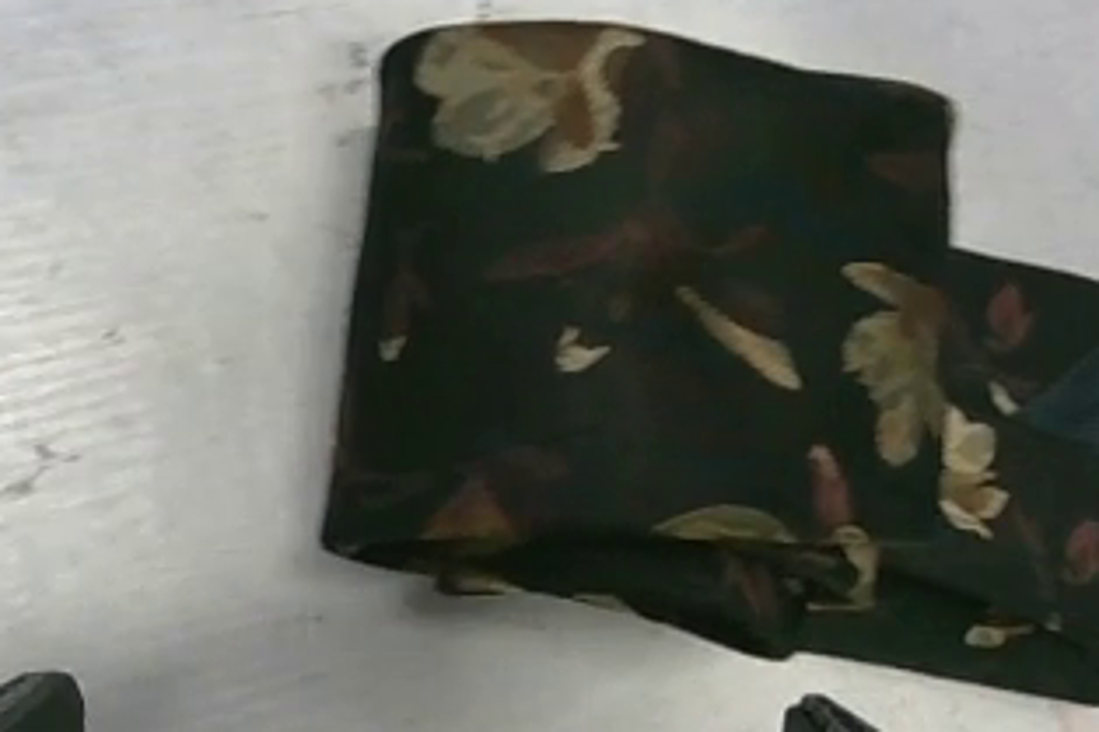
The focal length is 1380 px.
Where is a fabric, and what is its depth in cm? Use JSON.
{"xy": [680, 366], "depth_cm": 17.4}
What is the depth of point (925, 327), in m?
0.189
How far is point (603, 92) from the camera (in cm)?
17.1
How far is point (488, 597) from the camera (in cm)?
22.2
